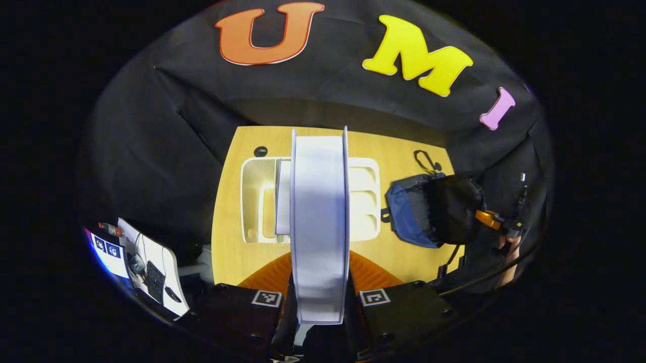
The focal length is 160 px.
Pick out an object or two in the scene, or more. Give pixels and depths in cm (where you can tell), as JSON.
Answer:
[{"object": "white bookshelf", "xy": [252, 201]}, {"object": "black round cap", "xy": [260, 150], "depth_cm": 55.2}, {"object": "book", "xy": [319, 222], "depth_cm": 10.3}, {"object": "wooden table", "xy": [232, 252]}]

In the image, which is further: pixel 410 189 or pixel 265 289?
pixel 410 189

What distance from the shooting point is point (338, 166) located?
111 mm

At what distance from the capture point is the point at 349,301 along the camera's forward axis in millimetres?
66

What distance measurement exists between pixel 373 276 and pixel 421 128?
25.91 inches

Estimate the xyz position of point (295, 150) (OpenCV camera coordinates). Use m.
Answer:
(-0.019, -0.026, 0.112)

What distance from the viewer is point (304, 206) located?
4.14 inches

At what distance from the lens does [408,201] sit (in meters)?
0.49

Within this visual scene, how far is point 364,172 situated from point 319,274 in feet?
1.11

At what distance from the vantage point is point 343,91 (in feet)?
1.21

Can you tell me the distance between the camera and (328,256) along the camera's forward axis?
0.322 feet

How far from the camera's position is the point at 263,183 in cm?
45.1

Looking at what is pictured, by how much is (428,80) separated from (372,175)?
362 millimetres

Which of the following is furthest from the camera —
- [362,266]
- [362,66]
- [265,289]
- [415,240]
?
[415,240]

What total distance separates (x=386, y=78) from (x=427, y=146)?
19.35 inches

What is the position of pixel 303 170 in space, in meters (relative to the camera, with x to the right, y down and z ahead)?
(-0.014, -0.010, 0.110)

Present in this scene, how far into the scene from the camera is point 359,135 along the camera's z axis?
1.988 feet

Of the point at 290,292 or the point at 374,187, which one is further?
the point at 374,187
